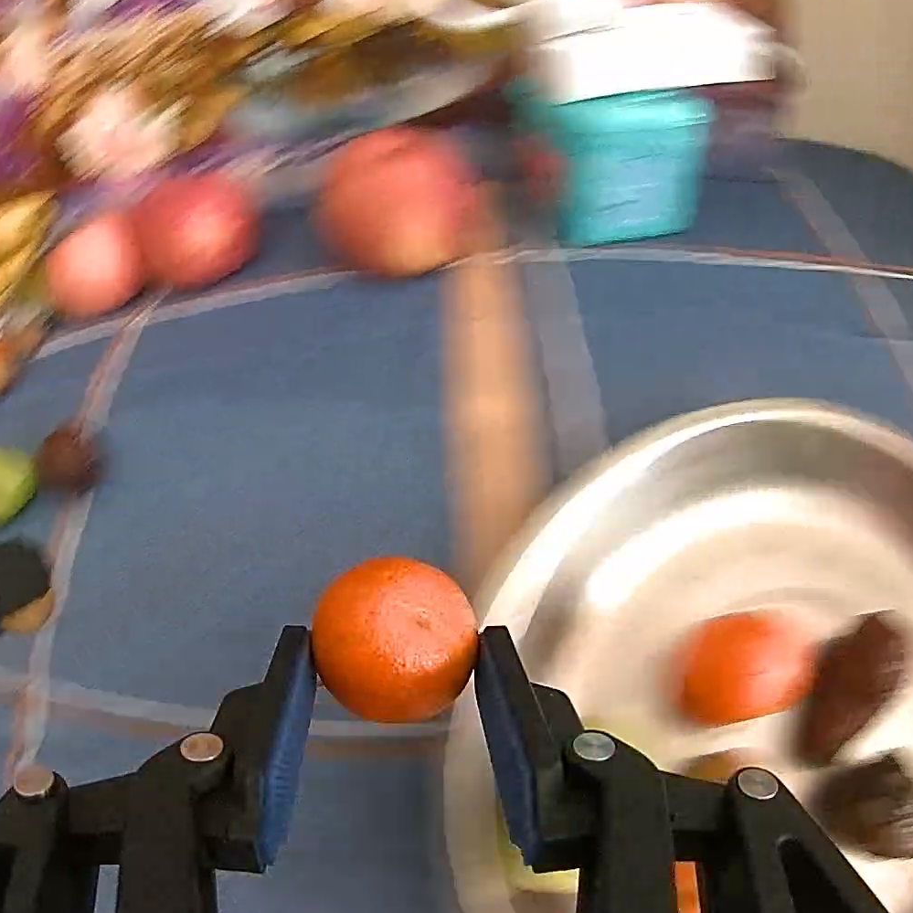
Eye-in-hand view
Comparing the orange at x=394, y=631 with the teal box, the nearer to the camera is the orange.
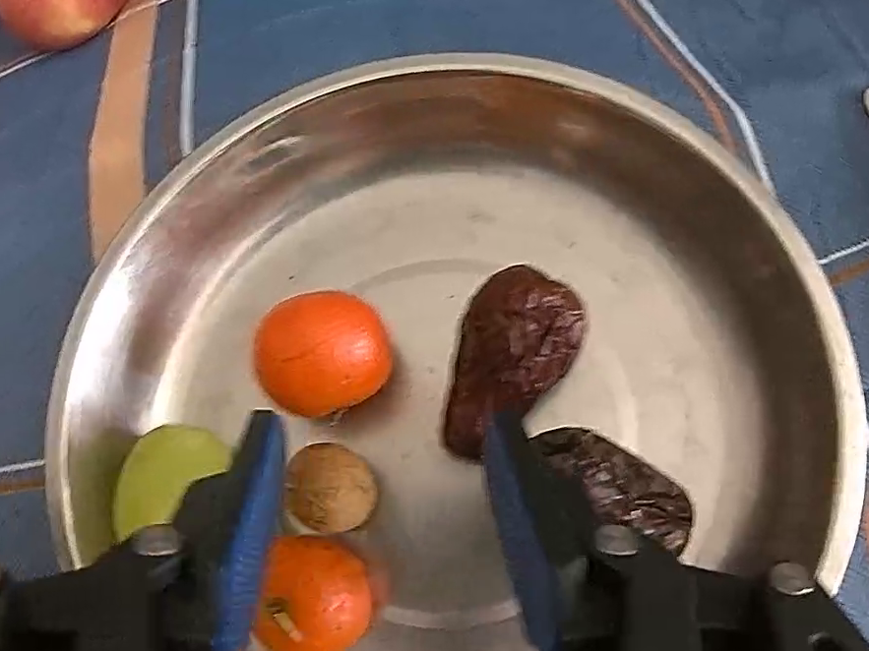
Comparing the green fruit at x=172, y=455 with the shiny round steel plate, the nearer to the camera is the green fruit.
